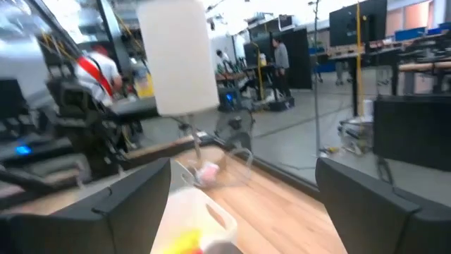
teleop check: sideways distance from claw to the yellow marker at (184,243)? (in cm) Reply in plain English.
Approximately 7.0 centimeters left.
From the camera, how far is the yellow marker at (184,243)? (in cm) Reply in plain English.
I'd estimate 35.1 centimeters.
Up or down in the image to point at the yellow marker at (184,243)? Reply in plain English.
Down.
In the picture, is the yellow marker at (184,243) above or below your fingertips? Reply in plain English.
The yellow marker at (184,243) appears below the fingertips in the picture.
